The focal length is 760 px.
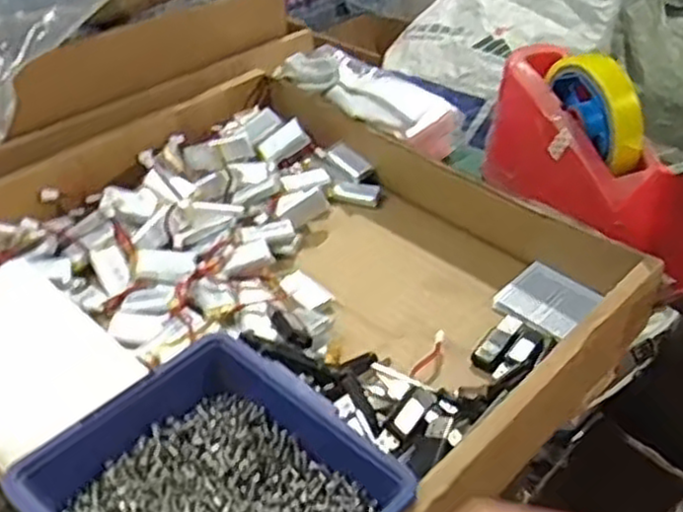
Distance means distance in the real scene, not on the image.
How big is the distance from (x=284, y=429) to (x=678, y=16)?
1.249 metres

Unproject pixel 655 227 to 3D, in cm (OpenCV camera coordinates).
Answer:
(19.9, -1.8, 46.2)

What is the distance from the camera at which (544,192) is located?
54.4 cm

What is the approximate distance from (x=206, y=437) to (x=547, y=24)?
1133 mm

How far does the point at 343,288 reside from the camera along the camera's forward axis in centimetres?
52.7

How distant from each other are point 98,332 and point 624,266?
1.078ft

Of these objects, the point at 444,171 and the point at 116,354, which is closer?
the point at 116,354

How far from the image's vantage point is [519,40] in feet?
4.200

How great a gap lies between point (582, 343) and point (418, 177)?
0.209 metres

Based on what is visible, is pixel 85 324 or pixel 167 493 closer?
pixel 167 493

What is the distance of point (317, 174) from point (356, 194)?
3.4 centimetres

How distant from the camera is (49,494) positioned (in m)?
0.352

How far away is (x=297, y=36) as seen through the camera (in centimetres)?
69.8

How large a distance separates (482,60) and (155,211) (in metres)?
0.883

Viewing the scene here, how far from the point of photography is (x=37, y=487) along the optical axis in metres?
0.348

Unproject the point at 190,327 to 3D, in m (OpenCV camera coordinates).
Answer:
(-0.088, 0.043, 0.469)

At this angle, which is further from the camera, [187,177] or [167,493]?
[187,177]

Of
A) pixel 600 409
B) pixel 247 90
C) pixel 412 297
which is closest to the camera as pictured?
pixel 412 297

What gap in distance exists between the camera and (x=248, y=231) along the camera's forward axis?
1.782 ft

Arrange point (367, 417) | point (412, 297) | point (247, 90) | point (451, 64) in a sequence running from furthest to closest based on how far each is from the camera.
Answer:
point (451, 64) > point (247, 90) > point (412, 297) > point (367, 417)

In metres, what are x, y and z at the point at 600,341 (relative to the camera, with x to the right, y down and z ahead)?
(0.148, 0.049, 0.420)

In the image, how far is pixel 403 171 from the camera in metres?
0.581

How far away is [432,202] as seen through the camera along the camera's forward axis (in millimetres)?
574
